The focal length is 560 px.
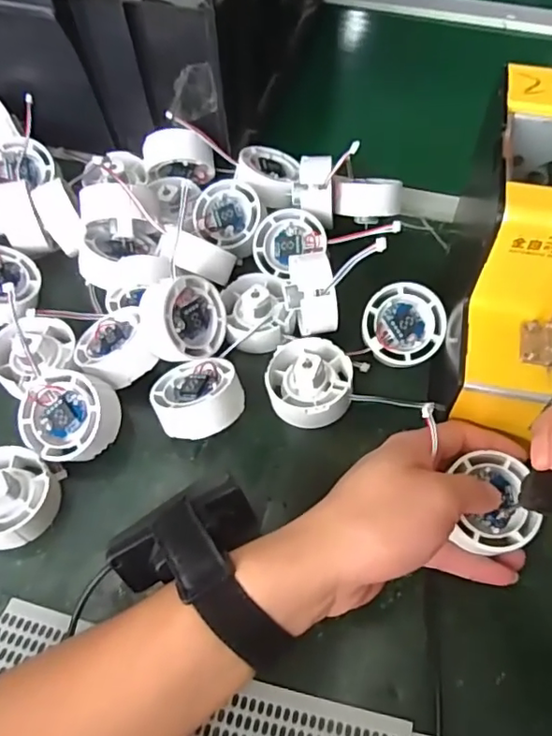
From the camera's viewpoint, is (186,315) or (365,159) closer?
(186,315)

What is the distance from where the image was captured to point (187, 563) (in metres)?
0.242

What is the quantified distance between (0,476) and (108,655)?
0.431ft

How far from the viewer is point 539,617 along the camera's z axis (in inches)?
11.58

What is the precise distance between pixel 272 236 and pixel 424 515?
24.8 cm

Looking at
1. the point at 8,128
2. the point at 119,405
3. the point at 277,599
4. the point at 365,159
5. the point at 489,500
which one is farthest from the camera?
the point at 365,159

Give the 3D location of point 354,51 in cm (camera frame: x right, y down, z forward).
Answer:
(10.4, -41.4, 74.0)

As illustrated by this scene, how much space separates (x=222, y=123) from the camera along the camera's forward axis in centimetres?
44.3

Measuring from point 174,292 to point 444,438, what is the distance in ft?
0.607

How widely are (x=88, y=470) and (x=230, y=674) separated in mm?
164

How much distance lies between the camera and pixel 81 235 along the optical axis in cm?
41.3

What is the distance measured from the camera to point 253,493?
0.337m

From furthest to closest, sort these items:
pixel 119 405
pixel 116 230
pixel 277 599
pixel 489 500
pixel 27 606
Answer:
pixel 116 230
pixel 119 405
pixel 27 606
pixel 489 500
pixel 277 599

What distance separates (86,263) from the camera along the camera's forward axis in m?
0.409

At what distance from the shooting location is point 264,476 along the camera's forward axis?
345 millimetres

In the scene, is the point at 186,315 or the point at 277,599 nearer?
the point at 277,599

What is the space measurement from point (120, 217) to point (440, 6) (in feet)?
1.643

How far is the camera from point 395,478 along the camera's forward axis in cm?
25.5

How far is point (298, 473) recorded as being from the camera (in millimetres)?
348

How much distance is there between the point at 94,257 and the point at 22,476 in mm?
157

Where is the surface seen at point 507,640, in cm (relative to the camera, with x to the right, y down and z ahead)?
(12.6, 14.8, 29.2)

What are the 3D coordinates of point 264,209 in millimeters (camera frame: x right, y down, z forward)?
(-8, -123, 438)

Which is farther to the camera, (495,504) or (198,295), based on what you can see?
(198,295)
